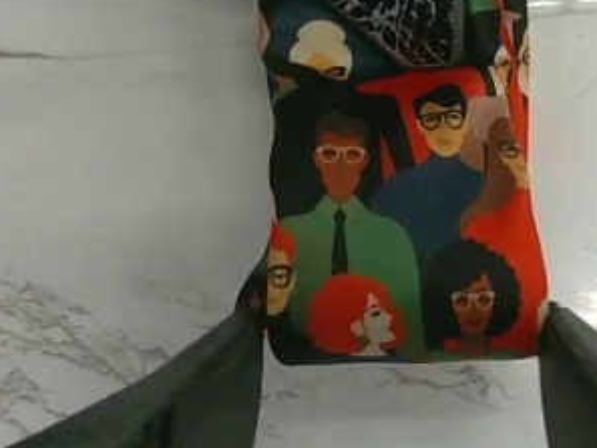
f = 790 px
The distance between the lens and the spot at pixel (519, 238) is 14.0 centimetres.
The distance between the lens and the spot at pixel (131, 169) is 19.0 centimetres.
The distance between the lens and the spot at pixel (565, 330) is 12.5 centimetres.
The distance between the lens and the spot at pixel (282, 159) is 15.1 centimetres.
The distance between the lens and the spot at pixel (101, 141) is 19.0 centimetres.
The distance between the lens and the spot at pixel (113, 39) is 18.6 centimetres.
